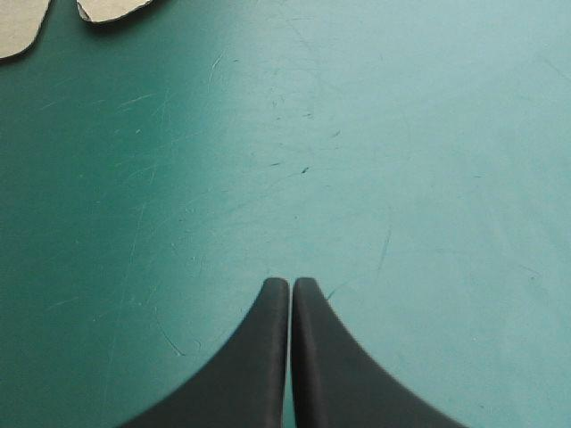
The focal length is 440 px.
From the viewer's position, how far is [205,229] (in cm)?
25.3

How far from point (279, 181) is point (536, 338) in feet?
0.514

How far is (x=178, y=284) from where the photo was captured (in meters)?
0.240

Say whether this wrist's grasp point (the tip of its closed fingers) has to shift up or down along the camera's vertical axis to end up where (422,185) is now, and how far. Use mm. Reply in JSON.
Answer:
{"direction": "up", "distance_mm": 36}

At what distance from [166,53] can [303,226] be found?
0.162 metres

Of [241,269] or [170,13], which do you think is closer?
[241,269]

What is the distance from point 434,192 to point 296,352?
0.604 ft

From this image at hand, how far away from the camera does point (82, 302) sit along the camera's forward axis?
23.8 centimetres

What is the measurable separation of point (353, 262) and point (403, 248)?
2.9cm

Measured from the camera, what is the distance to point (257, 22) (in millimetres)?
323

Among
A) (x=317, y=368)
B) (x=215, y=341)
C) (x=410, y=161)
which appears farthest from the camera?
(x=410, y=161)

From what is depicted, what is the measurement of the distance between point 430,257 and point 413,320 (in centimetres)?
3.6

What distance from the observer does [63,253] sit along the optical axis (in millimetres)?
250

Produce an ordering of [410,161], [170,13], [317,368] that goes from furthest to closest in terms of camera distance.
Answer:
[170,13]
[410,161]
[317,368]

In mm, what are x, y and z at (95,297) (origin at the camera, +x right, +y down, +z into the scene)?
(-102, 56, 239)

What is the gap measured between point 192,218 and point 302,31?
159 mm

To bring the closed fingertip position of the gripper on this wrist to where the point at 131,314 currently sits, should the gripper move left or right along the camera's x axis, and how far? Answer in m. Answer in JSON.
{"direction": "left", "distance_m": 0.082}

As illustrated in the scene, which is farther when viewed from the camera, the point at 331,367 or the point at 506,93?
the point at 506,93

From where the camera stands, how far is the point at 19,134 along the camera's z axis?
0.286m

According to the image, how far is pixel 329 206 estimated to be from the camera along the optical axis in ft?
0.841

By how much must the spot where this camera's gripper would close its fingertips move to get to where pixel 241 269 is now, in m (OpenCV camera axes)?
(-0.025, 0.010, 0.120)

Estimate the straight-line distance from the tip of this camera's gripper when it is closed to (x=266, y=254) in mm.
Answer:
123

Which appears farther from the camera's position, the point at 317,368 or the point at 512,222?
the point at 512,222

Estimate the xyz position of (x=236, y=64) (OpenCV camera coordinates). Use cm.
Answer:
(-3.3, -8.9, 30.6)

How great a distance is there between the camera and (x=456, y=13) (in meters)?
0.319

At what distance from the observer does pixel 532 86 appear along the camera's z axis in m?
0.288

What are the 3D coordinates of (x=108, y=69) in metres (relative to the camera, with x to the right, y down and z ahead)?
(-0.122, -0.085, 0.307)
